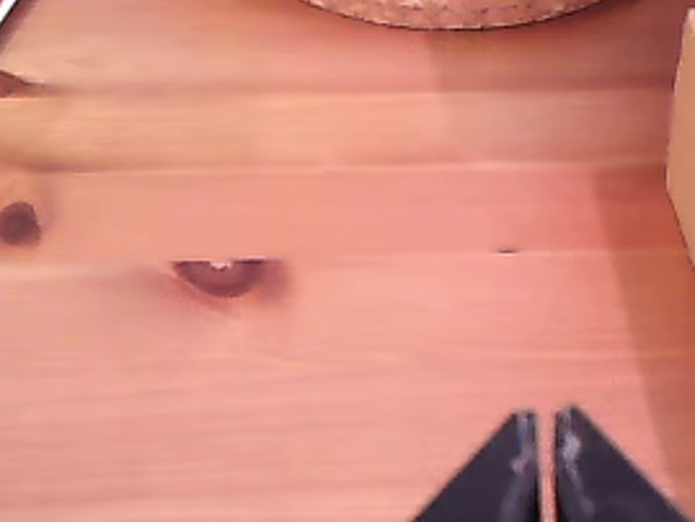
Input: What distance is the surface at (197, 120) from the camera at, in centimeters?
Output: 40 centimeters
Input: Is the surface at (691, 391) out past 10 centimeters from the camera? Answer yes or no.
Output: Yes
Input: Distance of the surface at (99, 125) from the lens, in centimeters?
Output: 40 centimeters
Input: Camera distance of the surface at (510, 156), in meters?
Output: 0.38 meters
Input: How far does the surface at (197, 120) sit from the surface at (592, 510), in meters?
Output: 0.31 meters
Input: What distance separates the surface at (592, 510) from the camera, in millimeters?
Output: 104 millimeters
